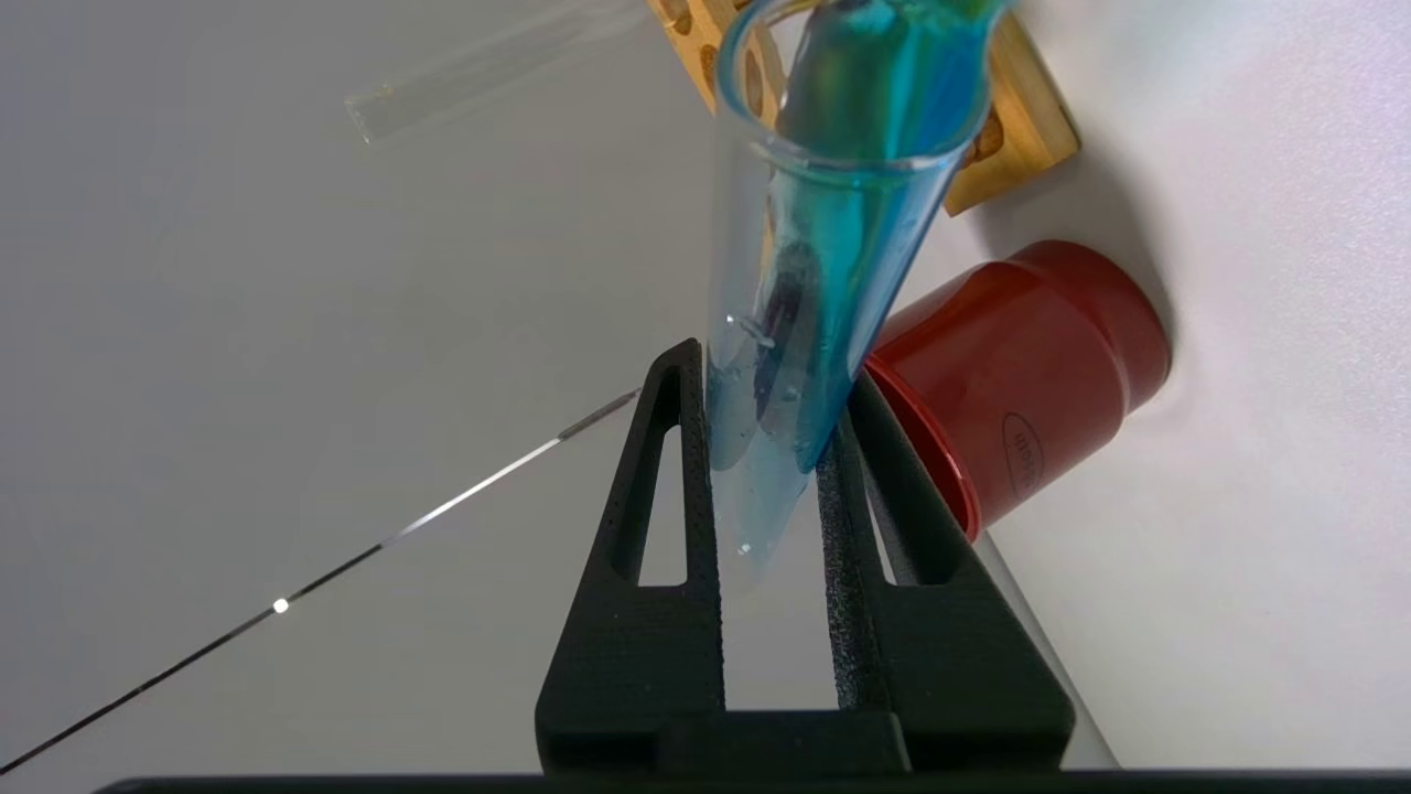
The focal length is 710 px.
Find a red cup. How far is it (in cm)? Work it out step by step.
Pixel: (1016, 362)
Edges: (966, 273), (1083, 458)
Apparent span = √((1083 - 966)² + (458 - 273)²) = 219 px
Real span ≈ 7.3 cm
Depth = focal length × real span / apparent span = 710 × 7.3 / 219 = 23.7 cm
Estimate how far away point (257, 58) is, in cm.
39.6
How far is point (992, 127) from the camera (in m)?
0.23
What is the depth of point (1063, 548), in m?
0.38
